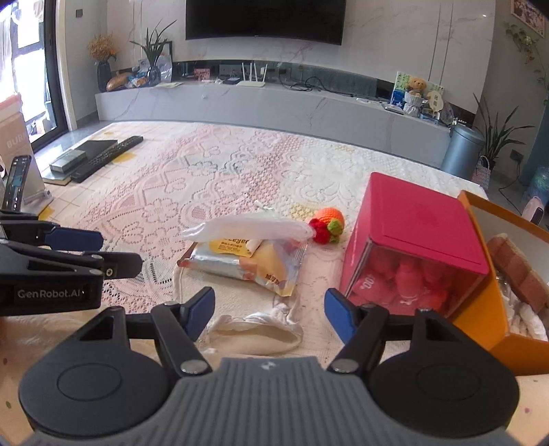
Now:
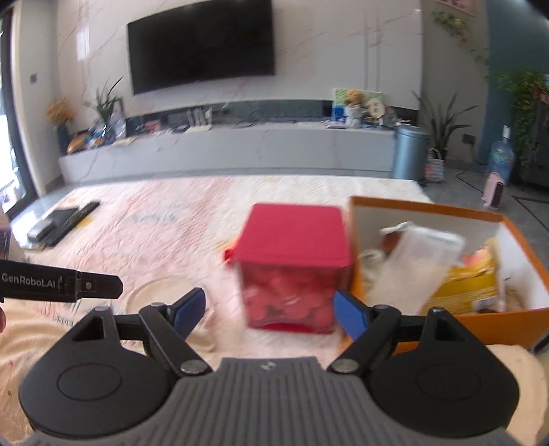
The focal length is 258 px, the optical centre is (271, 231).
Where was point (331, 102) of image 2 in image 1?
[392, 84]
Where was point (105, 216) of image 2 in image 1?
[149, 154]
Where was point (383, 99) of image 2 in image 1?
[443, 94]
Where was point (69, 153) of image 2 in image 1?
[108, 89]
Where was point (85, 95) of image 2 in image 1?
[132, 35]
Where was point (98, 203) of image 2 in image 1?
[141, 139]
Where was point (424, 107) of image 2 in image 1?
[481, 113]
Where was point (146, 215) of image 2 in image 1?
[201, 159]
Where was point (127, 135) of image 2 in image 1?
[173, 79]
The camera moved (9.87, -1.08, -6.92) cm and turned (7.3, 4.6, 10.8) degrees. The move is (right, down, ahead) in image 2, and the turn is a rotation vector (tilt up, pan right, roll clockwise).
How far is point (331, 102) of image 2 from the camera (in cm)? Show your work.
Same point in image 1: (392, 84)
Lens distortion: too large to triangulate
Depth by eye ~ 179.2 cm
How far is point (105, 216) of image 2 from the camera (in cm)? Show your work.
Same point in image 1: (149, 154)
Lens distortion: too large to triangulate
Depth by eye ~ 57.6 cm
